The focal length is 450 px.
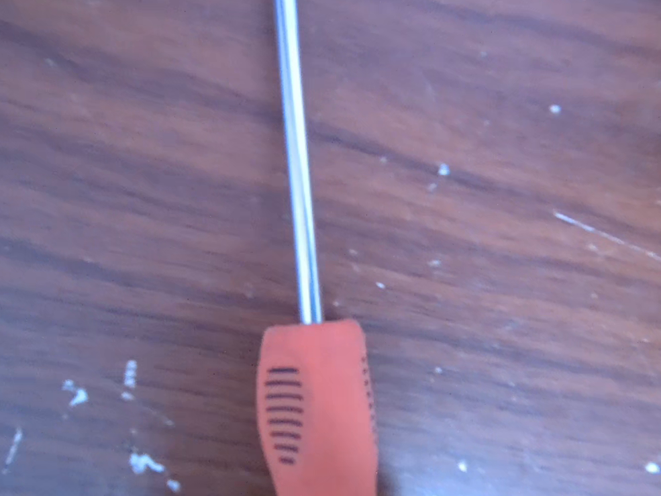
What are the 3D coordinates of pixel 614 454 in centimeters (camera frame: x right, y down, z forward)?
(7.2, 4.9, 10.8)

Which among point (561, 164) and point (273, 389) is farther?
point (561, 164)

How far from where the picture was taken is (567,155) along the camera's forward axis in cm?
10.9

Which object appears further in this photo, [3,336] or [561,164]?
[561,164]

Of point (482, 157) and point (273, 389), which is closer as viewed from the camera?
point (273, 389)

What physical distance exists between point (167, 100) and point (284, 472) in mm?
71

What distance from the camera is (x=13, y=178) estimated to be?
8.9 cm

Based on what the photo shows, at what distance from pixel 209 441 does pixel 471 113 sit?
88mm

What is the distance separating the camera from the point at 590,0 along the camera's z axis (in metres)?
0.111

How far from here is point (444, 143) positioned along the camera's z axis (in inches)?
4.09

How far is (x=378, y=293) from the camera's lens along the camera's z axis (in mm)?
100

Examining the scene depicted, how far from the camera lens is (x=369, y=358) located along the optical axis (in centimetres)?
9.9

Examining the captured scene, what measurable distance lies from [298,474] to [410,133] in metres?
0.070

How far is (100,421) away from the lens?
8.9 cm

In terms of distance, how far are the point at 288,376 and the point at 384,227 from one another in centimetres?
3.8

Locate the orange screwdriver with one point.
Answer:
(321, 433)

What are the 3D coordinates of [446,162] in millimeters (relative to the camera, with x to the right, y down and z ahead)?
(26, -17, 104)

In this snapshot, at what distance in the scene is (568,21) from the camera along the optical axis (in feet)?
0.361
